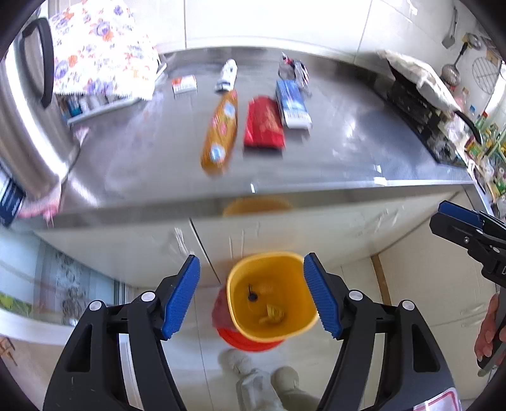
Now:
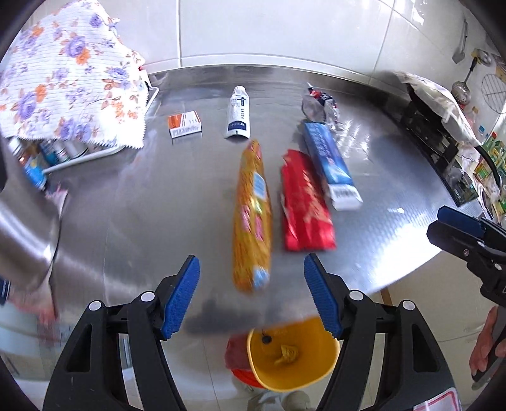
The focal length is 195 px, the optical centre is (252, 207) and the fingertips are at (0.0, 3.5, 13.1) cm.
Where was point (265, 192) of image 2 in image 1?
[233, 114]
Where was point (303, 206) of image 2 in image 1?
[260, 121]
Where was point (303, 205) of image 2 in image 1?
[261, 121]
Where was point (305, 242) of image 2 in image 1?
[258, 140]
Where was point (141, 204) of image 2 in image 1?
[145, 137]
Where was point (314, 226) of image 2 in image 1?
[268, 134]
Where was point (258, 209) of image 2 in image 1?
[225, 120]
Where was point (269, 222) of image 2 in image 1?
[233, 130]
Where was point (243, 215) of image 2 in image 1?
[213, 122]
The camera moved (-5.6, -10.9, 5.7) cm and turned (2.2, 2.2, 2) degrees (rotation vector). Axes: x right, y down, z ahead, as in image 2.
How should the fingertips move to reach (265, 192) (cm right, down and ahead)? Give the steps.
In image 1: (233, 114)
Lens distortion: too large to triangulate
Depth ≈ 20.7 cm
Right of the camera = (x - centre x) * depth / focal length = (265 - 252) * 20.7 / 195 = 1.4 cm
Down from the camera = (y - centre y) * depth / focal length = (192 - 207) * 20.7 / 195 = -1.6 cm
Offset = (right, down, depth) - fingertips = (1.4, -1.6, 20.7) - (0.0, 3.5, 13.1) = (1.4, -5.1, 7.6) cm
Is that point where the fingertips would close? no
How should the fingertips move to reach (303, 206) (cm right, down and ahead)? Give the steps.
In image 1: (260, 121)
Lens distortion: too large to triangulate
Depth ≈ 20.2 cm
Right of the camera = (x - centre x) * depth / focal length = (303 - 252) * 20.2 / 195 = 5.3 cm
Down from the camera = (y - centre y) * depth / focal length = (206 - 207) * 20.2 / 195 = -0.1 cm
Offset = (right, down, depth) - fingertips = (5.3, -0.1, 20.2) - (0.0, 3.5, 13.1) = (5.3, -3.6, 7.1) cm
Is that point where the fingertips would close? no
